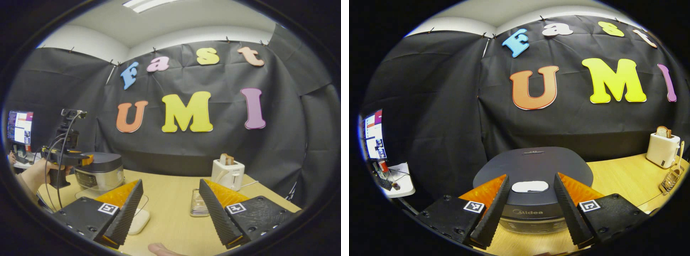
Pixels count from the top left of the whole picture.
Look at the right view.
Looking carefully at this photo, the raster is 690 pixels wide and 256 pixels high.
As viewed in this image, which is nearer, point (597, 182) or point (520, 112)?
point (597, 182)

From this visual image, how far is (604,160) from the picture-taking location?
466 mm

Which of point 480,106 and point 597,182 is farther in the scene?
point 480,106

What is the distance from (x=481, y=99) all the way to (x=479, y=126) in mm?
211

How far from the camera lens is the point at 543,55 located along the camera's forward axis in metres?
0.557

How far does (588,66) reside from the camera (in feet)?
1.364

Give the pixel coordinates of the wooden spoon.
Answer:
(679, 156)

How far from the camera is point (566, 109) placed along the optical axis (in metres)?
0.515

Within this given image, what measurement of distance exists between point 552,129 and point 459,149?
1.985 feet

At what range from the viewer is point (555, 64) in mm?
525

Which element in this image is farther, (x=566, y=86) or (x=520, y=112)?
(x=520, y=112)

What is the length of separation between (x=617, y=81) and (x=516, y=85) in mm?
571

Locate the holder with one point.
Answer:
(669, 179)

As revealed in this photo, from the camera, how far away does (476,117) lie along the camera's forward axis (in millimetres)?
751

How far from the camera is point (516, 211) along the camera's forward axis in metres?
0.097

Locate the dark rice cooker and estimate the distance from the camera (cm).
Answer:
(534, 165), 19.7 cm

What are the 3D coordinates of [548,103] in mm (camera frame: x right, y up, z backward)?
(147, 141, -556)

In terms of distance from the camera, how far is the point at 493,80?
2.351ft

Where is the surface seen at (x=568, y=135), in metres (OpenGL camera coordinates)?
(0.243, -0.043, -0.520)

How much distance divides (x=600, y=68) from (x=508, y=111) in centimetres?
57.9
